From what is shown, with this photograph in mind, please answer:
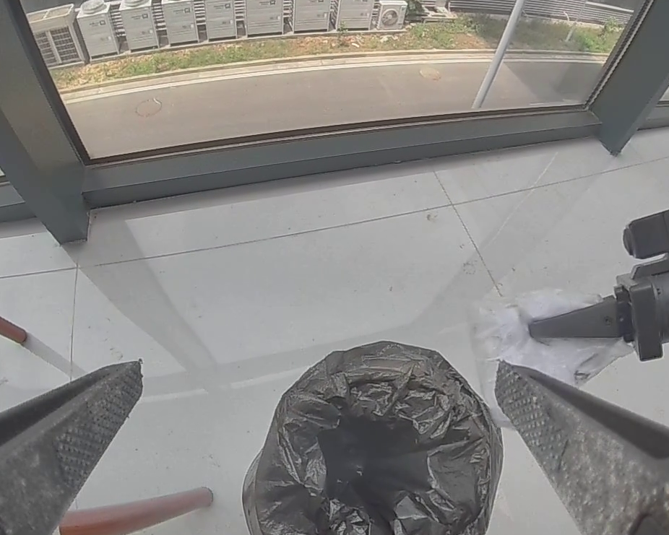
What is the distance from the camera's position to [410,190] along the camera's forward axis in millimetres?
821

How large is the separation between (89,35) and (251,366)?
0.62 meters

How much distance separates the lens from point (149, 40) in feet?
1.66

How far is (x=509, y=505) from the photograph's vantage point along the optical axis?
1.815 feet

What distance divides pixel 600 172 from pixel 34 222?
4.763ft

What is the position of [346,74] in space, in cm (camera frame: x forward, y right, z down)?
(68.8, 2.9, -38.4)

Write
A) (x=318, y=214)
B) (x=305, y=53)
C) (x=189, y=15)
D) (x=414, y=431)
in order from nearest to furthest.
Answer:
(x=414, y=431) < (x=189, y=15) < (x=305, y=53) < (x=318, y=214)

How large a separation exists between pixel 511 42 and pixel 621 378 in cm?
76.5

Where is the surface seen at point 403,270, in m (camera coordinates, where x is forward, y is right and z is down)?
(0.729, 0.133, 0.007)

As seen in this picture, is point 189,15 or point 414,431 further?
point 189,15

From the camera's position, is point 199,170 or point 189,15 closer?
point 189,15

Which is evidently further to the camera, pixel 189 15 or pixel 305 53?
pixel 305 53

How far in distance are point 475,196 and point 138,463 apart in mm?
839

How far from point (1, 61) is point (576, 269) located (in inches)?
44.65

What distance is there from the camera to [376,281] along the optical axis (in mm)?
709

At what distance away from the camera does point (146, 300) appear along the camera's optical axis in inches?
24.81

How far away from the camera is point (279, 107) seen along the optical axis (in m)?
0.71

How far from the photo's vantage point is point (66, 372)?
551 millimetres

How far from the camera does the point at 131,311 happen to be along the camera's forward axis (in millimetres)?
618

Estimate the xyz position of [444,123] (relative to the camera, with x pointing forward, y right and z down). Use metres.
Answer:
(0.866, 0.279, -0.346)

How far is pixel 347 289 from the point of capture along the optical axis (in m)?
0.70

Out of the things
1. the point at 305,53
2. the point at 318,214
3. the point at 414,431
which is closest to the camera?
the point at 414,431

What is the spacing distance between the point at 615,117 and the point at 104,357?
4.652 ft
